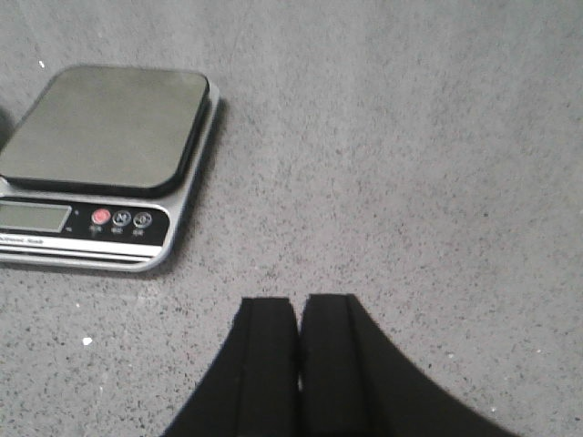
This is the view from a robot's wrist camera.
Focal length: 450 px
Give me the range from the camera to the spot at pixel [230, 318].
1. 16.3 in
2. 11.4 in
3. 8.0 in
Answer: 2
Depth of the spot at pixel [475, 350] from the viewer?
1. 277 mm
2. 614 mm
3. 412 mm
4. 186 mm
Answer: 1
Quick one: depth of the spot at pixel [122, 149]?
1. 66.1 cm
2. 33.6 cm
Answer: 2
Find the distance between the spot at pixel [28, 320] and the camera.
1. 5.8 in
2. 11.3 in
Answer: 2
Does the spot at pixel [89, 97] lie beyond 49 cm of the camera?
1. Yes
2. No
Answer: 2
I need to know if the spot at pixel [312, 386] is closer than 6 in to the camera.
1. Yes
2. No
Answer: 1
